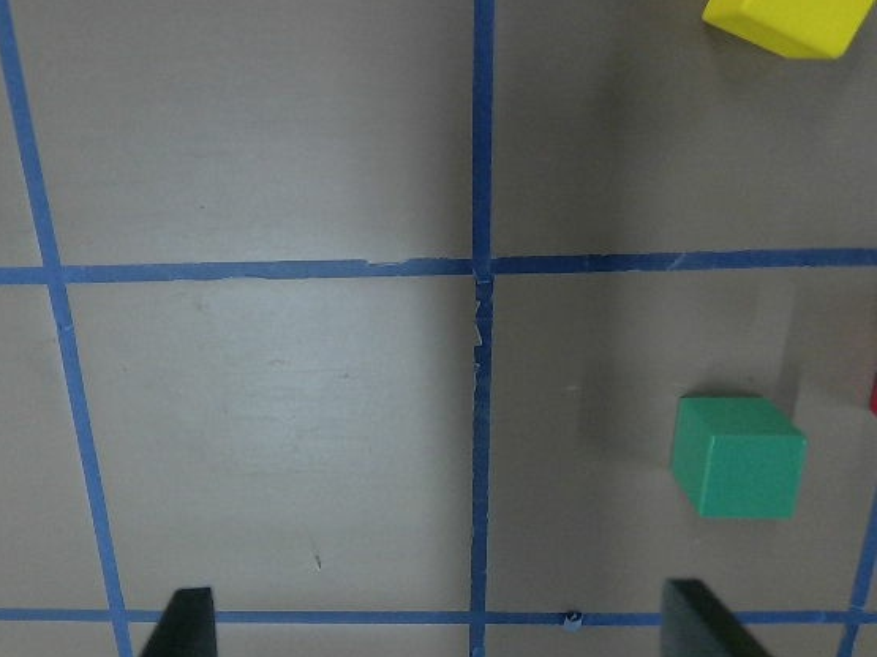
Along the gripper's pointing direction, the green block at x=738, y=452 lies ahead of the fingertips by 21.6 centimeters.
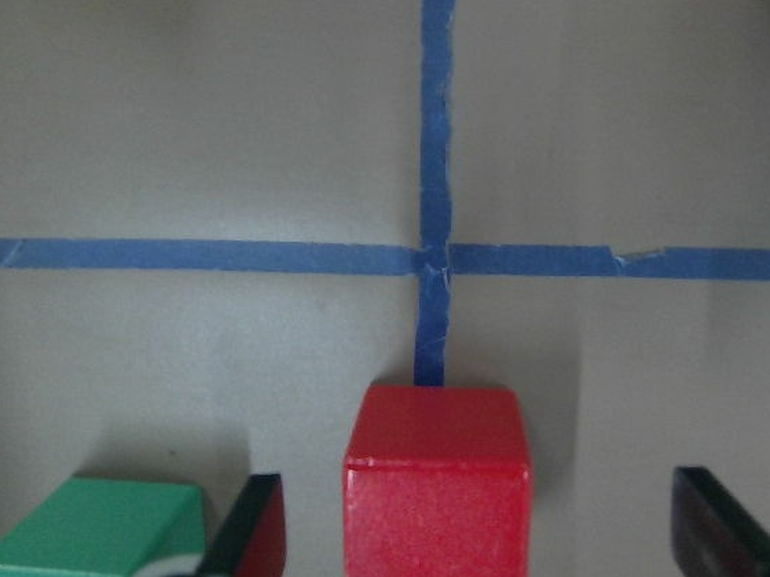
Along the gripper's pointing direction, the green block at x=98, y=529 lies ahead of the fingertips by 3.2 centimeters.
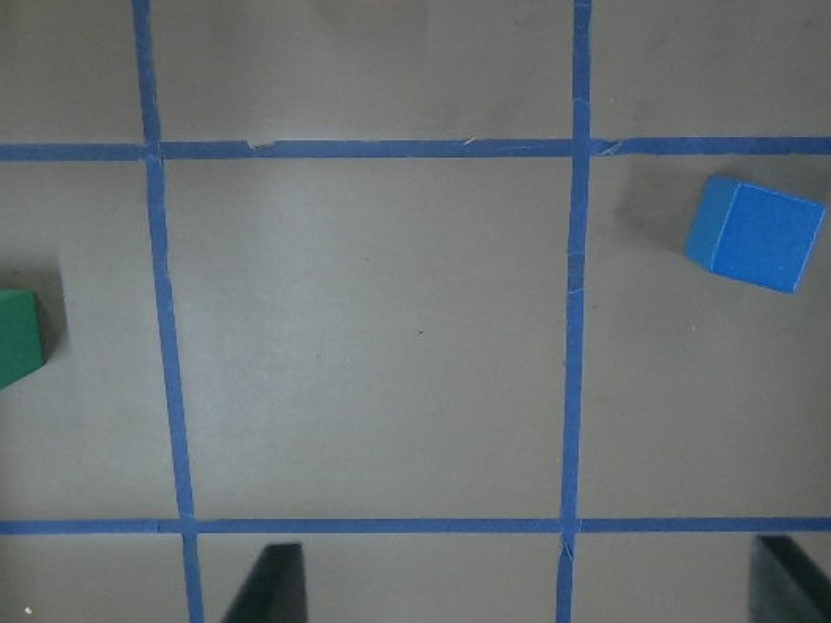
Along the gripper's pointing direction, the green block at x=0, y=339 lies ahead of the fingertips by 24.9 centimeters.
